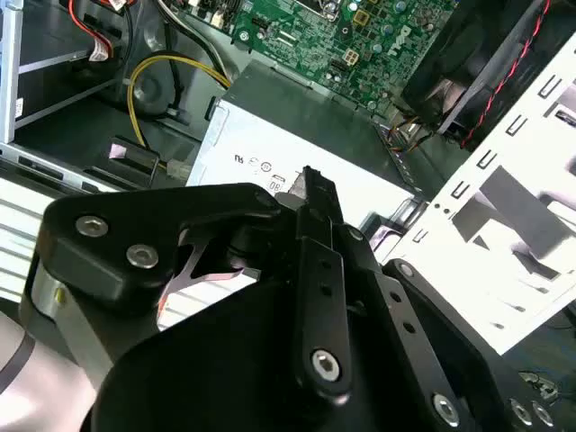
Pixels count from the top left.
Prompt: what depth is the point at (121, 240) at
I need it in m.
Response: The camera is 0.074m from the point at (121, 240).

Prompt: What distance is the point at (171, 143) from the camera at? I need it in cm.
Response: 34.3cm or so.

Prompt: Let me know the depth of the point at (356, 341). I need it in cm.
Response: Somewhere near 8.2cm.

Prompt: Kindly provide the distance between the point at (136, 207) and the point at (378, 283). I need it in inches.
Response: About 2.5in, straight-line.

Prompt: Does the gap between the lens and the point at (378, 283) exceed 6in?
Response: Nope

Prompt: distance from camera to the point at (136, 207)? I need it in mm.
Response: Close to 85mm.

